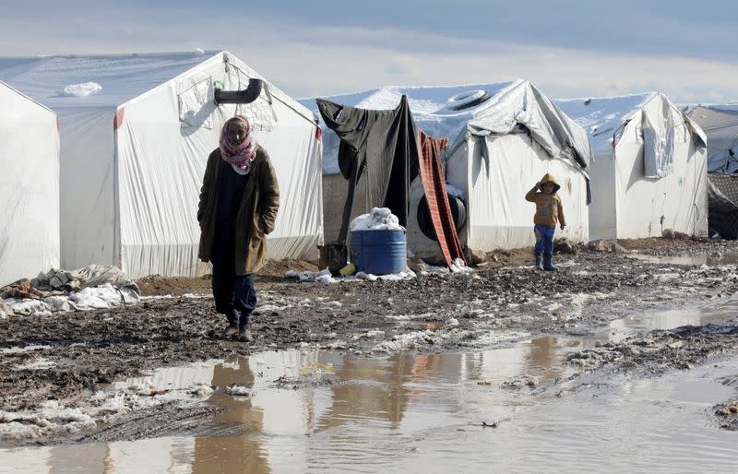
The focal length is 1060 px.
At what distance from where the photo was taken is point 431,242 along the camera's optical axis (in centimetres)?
1872

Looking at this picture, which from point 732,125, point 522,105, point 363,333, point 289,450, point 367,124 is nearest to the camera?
point 289,450

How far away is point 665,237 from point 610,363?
2154cm

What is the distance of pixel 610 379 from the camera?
6.84 metres

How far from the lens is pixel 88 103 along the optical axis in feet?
45.6

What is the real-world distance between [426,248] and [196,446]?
1397cm

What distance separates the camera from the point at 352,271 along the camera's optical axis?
15.3 m

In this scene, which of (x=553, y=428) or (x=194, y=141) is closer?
(x=553, y=428)

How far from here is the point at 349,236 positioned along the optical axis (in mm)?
15641

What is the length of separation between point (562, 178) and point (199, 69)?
34.3ft

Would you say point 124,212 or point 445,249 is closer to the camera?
point 124,212

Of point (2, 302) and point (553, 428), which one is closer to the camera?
point (553, 428)

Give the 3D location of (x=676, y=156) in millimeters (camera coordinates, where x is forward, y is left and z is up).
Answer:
(28328, -8251, 2165)

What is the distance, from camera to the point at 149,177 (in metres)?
14.1

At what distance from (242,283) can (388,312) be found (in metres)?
2.90

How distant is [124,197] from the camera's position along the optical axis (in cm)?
1355

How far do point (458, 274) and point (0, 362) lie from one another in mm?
9807

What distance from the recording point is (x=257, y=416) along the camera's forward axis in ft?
18.4

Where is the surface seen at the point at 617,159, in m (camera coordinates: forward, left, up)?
(25.59, -6.02, 1.89)

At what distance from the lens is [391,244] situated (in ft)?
50.0

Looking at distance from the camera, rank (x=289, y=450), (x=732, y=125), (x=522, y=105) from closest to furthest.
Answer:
(x=289, y=450) → (x=522, y=105) → (x=732, y=125)

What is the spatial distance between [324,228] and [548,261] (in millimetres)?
4214

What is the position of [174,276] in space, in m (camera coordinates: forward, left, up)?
(14.51, 2.67, -0.54)
